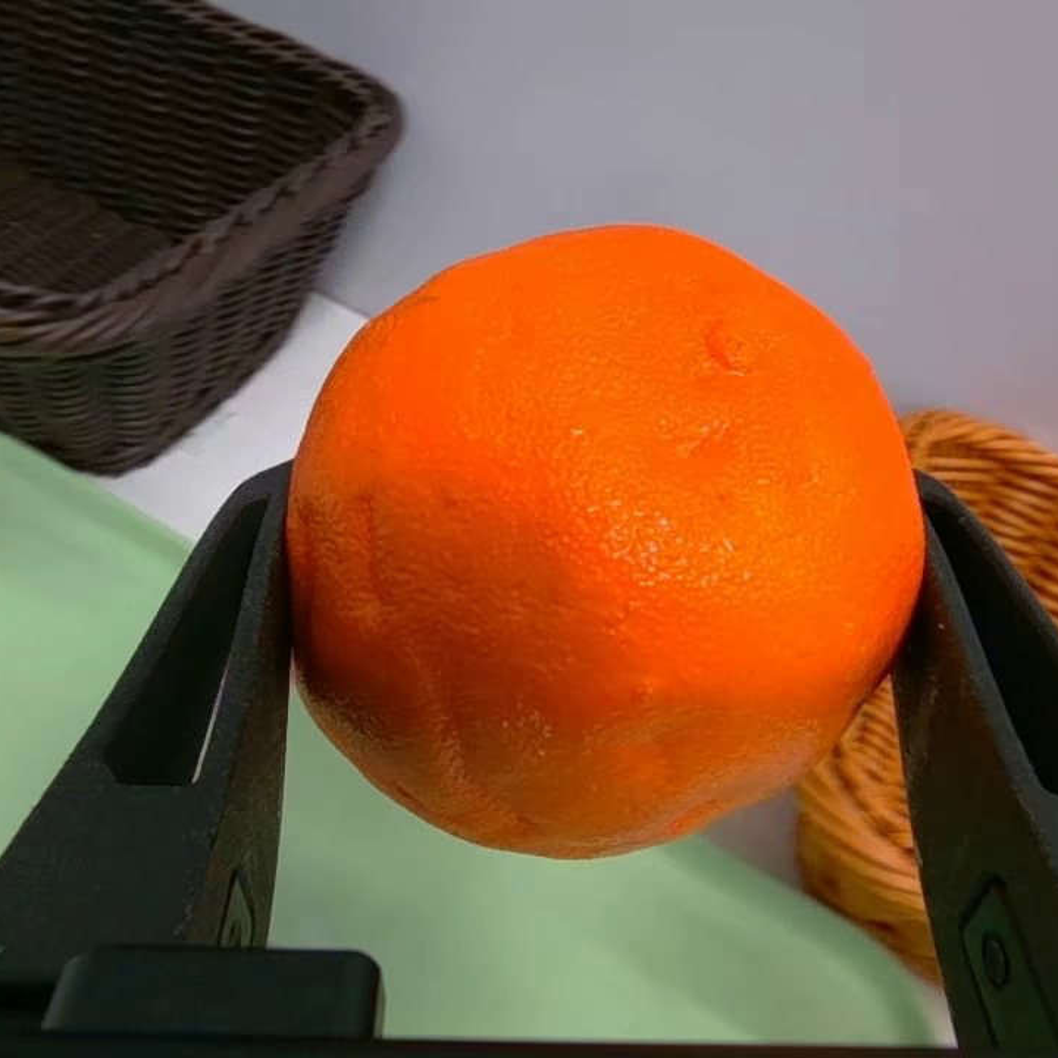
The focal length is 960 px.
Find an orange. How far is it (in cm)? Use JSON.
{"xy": [609, 545], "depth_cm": 8.0}
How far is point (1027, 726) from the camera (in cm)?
9.2
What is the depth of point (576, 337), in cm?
8.9
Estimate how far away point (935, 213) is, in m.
0.31
